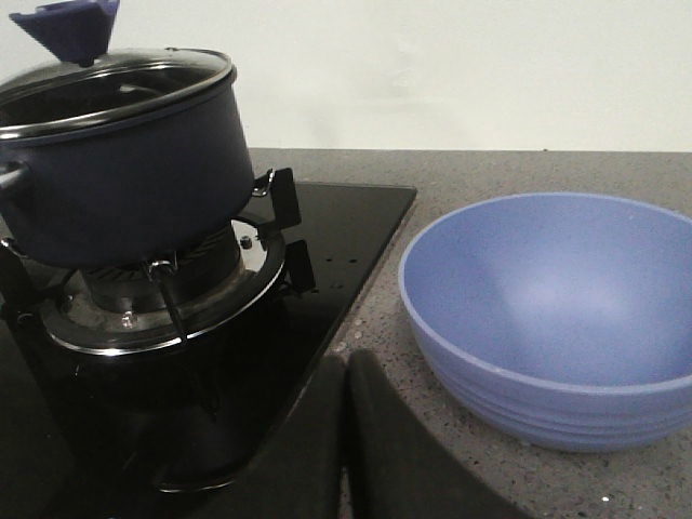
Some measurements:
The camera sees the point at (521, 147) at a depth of 54.5 cm.
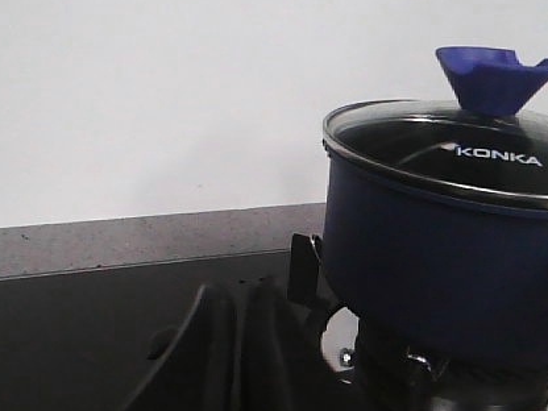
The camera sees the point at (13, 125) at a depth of 51.4 cm.
